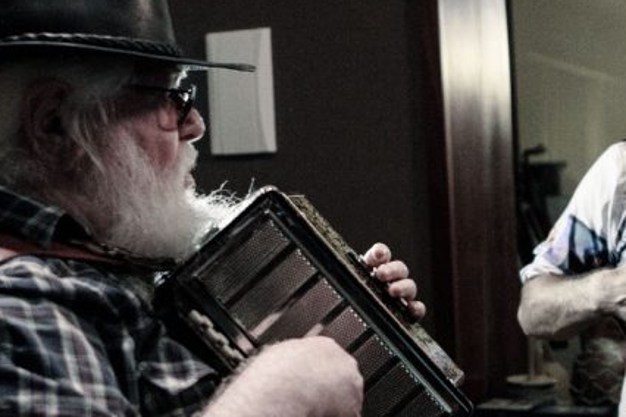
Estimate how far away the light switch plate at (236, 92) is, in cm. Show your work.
Opposite edges: (238, 30), (243, 155)
Real span ~ 39.3 cm
Apparent span = sqrt((243 - 238)**2 + (155 - 30)**2) = 125 px
Focal length ~ 980 px
Depth = focal length * real span / apparent span = 980 * 39.3 / 125 = 308.1 cm
